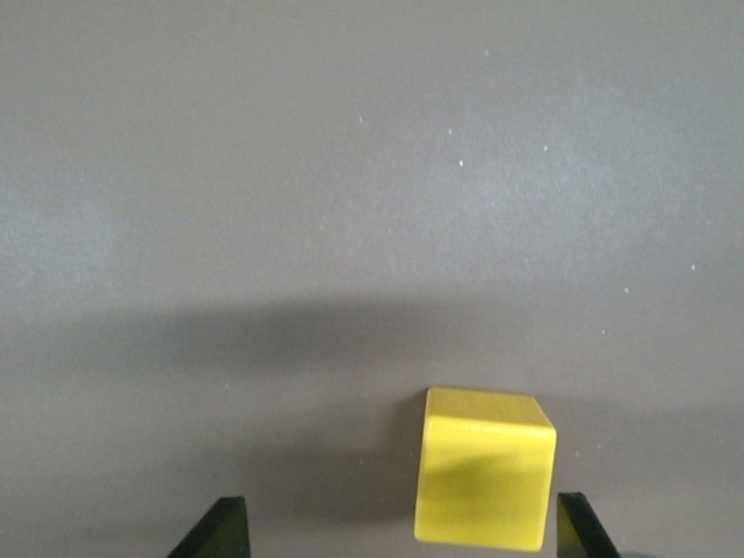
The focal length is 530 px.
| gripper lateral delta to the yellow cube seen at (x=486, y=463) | 3 cm right |
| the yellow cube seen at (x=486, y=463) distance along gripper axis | 3 cm |
